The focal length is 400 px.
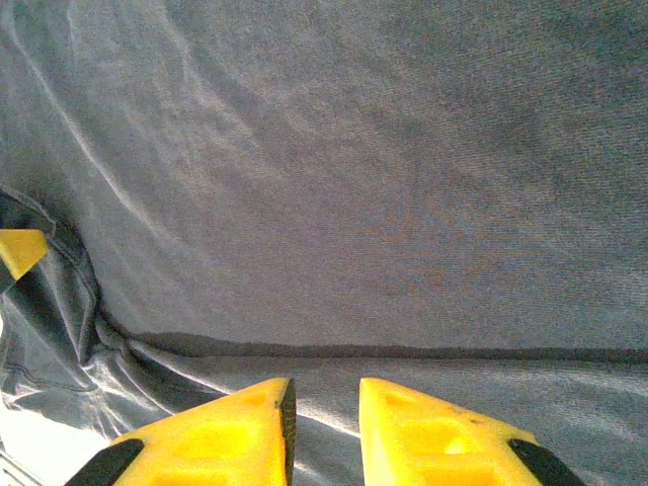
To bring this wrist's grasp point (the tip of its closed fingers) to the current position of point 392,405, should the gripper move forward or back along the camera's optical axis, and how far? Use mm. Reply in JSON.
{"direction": "back", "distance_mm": 17}

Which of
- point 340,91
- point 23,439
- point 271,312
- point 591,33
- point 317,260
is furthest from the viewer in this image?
point 23,439

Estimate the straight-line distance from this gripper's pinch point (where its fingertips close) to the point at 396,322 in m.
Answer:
0.077

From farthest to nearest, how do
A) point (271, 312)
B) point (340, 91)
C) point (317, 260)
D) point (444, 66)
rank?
1. point (271, 312)
2. point (317, 260)
3. point (340, 91)
4. point (444, 66)

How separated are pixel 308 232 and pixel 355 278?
0.030m

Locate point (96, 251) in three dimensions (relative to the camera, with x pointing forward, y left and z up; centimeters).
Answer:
(29.0, 16.7, -0.3)

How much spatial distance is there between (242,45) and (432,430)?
0.552ft

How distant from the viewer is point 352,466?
19.4 centimetres

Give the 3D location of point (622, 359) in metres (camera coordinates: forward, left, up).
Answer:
(0.124, -0.094, -0.036)

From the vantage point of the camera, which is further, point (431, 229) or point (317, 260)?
point (317, 260)

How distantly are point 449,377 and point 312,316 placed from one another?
0.067 meters

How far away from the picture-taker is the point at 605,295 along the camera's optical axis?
0.121m

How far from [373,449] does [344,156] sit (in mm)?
114

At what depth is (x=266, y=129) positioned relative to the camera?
17.7cm

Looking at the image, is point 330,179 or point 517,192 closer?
point 517,192

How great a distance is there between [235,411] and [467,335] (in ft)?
0.341

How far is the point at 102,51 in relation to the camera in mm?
229

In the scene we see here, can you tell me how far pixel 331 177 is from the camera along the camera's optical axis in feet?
0.540

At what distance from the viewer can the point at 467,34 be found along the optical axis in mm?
125

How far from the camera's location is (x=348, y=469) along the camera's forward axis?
0.196 metres

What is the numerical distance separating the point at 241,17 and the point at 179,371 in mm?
196

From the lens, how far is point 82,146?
26.5 cm

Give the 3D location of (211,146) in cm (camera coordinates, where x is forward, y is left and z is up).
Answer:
(19.8, 5.6, 5.0)

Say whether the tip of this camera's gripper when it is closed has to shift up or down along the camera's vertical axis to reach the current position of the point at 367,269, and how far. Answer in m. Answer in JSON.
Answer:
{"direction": "up", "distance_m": 0.026}

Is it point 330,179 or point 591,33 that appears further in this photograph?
point 330,179

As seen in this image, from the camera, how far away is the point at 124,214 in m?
0.258

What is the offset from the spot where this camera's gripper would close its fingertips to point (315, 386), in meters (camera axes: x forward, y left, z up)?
(0.099, 0.005, -0.032)
